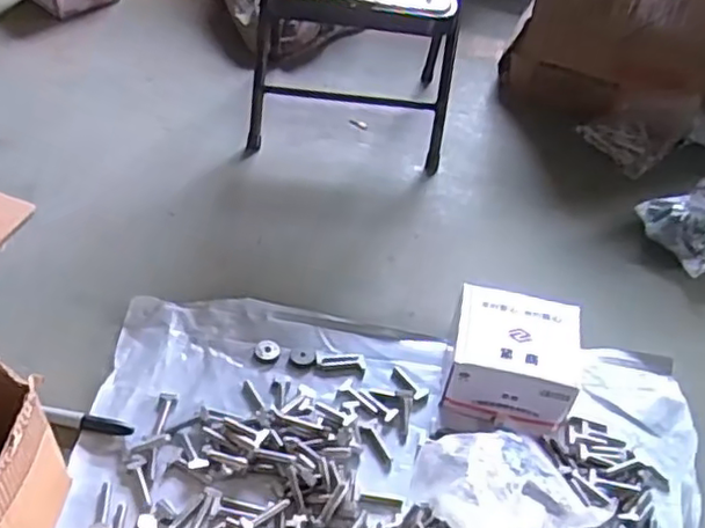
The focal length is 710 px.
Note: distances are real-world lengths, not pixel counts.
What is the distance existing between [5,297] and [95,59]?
627 millimetres

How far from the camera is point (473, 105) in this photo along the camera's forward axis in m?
1.358

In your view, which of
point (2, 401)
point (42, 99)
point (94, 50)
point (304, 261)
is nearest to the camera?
point (2, 401)

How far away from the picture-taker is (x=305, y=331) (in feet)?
2.989

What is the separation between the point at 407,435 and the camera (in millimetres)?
821

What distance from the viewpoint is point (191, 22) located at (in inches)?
59.06

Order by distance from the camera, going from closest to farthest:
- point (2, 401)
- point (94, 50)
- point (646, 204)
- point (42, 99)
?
point (2, 401), point (646, 204), point (42, 99), point (94, 50)

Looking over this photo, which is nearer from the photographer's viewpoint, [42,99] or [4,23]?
[42,99]

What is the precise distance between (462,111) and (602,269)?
1.397 ft

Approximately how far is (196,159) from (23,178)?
267 mm

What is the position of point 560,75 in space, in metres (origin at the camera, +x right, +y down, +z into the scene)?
(0.388, -0.351, 1.324)

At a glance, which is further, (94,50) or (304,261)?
(94,50)

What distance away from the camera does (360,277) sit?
1.010 metres

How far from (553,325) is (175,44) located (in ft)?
3.239

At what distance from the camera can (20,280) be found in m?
0.940

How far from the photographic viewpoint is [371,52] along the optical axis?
1.483 m

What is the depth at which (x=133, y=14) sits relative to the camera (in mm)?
1500

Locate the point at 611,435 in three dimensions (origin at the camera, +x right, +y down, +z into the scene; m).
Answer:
(0.310, 0.206, 0.852)

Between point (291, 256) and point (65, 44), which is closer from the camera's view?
point (291, 256)

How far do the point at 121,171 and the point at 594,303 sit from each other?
0.754 meters

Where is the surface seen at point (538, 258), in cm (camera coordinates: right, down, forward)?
(28.4, -0.8, 108.5)

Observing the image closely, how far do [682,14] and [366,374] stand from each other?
2.674ft

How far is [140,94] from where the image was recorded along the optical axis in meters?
1.294
